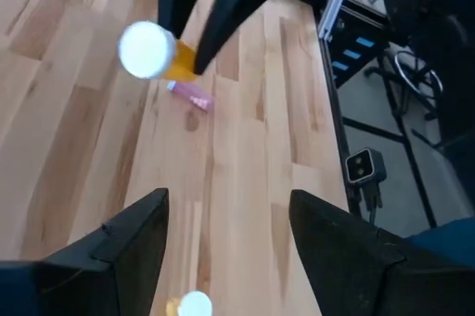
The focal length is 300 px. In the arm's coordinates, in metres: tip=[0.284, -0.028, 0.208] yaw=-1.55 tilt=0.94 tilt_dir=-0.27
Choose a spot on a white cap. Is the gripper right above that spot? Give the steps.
White cap: pixel (147, 42)
Going straight down, the gripper lands at: (135, 281)
Error right in the image ≈ -0.039 m (as if seen from straight overhead; perspective puts the point's pixel right of the landing spot)
Error up in the image ≈ 0.079 m
Image right, in the arm's axes = (cos(yaw), sin(yaw)) = (cos(-1.55), sin(-1.55)) = (0.021, -1.000)
Image up, in the arm's axes = (-sin(yaw), cos(yaw)) = (1.000, 0.021)
Move = error right × image right + error up × image up = -0.039 × (0.021, -1.000) + 0.079 × (1.000, 0.021) = (0.078, 0.041) m
Goal = tip + move = (0.284, -0.028) + (0.078, 0.041) = (0.362, 0.013) m
Distance to move = √(0.078² + 0.041²) = 0.088 m
Lined up (within 0.02 m)? 0.088 ≥ 0.02, so no
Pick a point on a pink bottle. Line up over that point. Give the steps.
Pink bottle: pixel (186, 89)
Going straight down, the gripper lands at: (135, 281)
Error right in the image ≈ 0.037 m
Error up in the image ≈ 0.249 m
Image right, in the arm's axes = (cos(yaw), sin(yaw)) = (cos(-1.55), sin(-1.55)) = (0.021, -1.000)
Image up, in the arm's axes = (-sin(yaw), cos(yaw)) = (1.000, 0.021)
Move = error right × image right + error up × image up = 0.037 × (0.021, -1.000) + 0.249 × (1.000, 0.021) = (0.250, -0.032) m
Goal = tip + move = (0.284, -0.028) + (0.250, -0.032) = (0.534, -0.060) m
Distance to move = √(0.250² + (-0.032)²) = 0.252 m
Lined up before moving (within 0.02 m)? 0.252 ≥ 0.02, so no
